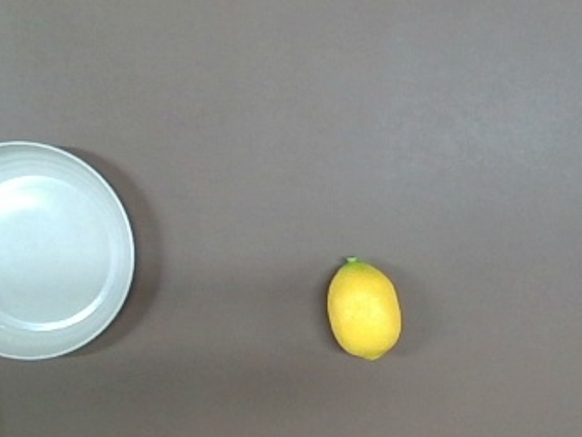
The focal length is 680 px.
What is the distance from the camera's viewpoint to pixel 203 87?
0.64m

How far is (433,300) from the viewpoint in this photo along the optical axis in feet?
2.04

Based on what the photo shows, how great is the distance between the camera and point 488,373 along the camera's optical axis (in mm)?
619

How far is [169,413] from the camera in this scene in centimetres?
65.9

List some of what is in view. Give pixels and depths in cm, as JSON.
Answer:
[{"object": "lemon", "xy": [363, 309], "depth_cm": 57.2}, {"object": "beige-pink plate", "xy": [25, 251], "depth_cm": 66.2}]

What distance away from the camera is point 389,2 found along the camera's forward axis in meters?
0.62

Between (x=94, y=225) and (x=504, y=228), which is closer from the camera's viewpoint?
(x=504, y=228)

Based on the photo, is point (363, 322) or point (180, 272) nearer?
point (363, 322)

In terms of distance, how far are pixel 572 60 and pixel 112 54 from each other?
16.57 inches

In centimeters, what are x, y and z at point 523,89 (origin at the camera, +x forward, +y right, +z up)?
(60.4, 21.4, 11.9)

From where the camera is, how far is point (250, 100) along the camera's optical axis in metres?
0.64

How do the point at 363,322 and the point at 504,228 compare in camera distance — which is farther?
the point at 504,228

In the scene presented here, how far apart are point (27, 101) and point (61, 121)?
36mm

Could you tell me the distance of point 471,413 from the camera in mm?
622

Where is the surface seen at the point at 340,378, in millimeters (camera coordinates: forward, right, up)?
(637, 48, -153)

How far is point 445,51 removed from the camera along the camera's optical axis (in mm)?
612

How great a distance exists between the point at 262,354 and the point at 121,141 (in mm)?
237

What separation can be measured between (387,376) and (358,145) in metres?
0.22
